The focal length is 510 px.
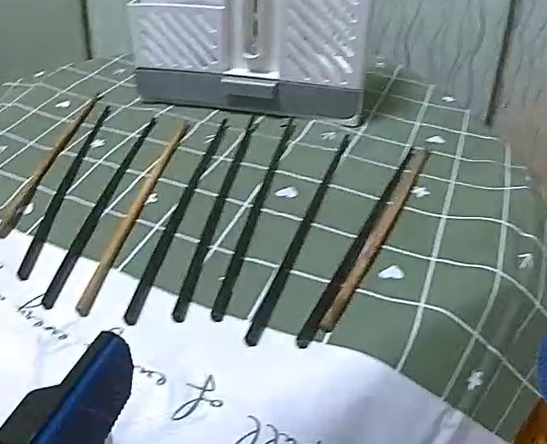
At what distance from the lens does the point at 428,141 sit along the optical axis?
470 millimetres

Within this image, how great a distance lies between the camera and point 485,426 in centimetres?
33.3

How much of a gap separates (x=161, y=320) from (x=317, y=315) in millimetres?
94

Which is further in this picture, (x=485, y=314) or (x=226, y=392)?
(x=485, y=314)

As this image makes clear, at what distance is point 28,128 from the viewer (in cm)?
48.0

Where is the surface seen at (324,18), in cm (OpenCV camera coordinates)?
(4.2, -18.0, 41.9)

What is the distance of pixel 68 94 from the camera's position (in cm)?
53.4

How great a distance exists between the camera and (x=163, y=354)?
277 millimetres

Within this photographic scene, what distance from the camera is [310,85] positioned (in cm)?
46.5

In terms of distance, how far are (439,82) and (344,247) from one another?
573mm

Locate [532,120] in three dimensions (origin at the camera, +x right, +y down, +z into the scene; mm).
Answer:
(432, -170, 756)

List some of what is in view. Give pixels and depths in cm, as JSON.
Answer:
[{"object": "white slotted utensil holder", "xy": [256, 29], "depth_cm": 44.9}]

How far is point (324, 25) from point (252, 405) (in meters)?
0.324

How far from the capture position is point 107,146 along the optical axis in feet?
1.473

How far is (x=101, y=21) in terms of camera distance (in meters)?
1.038

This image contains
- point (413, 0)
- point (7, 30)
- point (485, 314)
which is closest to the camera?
point (485, 314)

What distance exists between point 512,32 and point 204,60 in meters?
0.512

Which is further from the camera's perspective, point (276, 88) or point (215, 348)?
point (276, 88)
